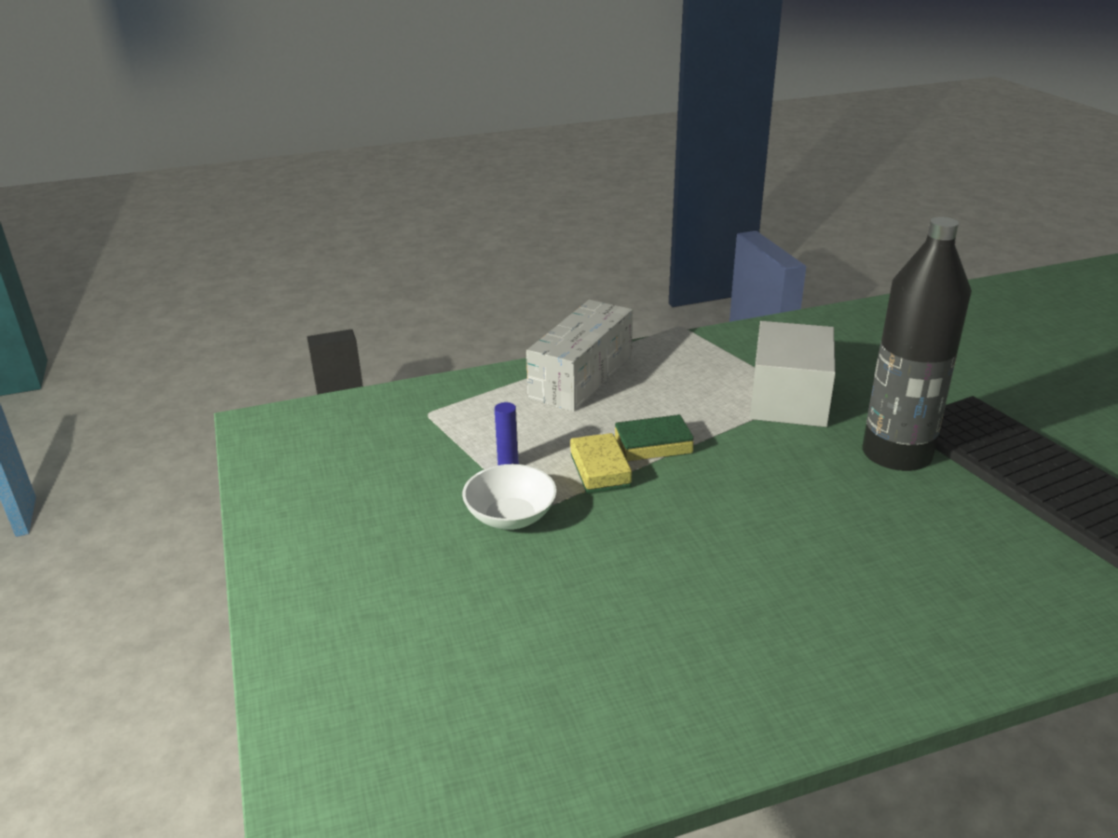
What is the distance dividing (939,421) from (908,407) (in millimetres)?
55

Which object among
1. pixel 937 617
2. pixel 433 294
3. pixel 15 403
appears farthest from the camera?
pixel 433 294

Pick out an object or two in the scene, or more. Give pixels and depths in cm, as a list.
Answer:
- cylinder (506, 433): 119.3 cm

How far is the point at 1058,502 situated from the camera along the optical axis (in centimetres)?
112.5

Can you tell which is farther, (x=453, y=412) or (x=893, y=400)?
(x=453, y=412)

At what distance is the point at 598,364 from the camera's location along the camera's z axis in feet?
4.505

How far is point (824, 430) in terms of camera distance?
1.293 m

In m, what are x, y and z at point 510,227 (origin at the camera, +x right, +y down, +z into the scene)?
(-0.221, -0.866, 4.371)

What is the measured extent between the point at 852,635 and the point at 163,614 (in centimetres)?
182.2

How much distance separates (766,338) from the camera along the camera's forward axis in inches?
52.54

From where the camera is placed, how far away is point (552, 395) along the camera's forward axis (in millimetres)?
1345

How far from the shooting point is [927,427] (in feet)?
3.869

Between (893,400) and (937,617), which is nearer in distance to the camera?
(937,617)

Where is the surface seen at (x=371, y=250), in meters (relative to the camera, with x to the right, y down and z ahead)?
(-0.810, -0.725, 4.167)

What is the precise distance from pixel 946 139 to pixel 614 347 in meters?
4.735

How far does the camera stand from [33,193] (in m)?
4.884

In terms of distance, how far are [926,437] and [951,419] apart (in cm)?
11.7

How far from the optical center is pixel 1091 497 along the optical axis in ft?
3.727
